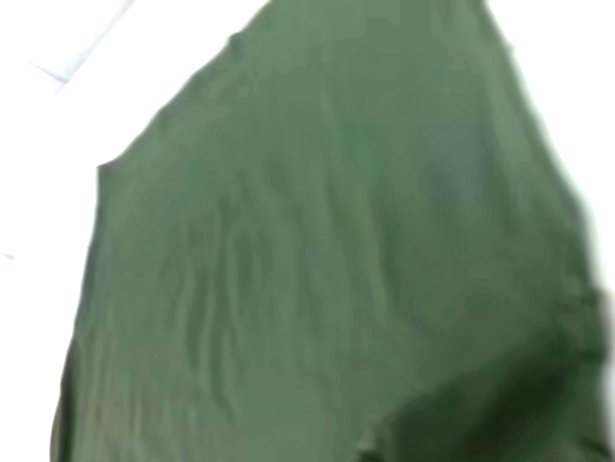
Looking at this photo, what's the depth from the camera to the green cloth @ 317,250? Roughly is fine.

~38 centimeters

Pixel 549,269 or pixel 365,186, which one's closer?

pixel 549,269

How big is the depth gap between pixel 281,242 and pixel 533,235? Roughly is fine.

~15 centimeters

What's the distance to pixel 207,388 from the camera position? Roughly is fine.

~41 centimeters

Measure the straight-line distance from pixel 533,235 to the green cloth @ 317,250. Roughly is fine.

~15 centimeters

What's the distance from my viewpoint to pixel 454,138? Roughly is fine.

~32 centimeters

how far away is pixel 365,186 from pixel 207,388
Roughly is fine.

~18 centimeters

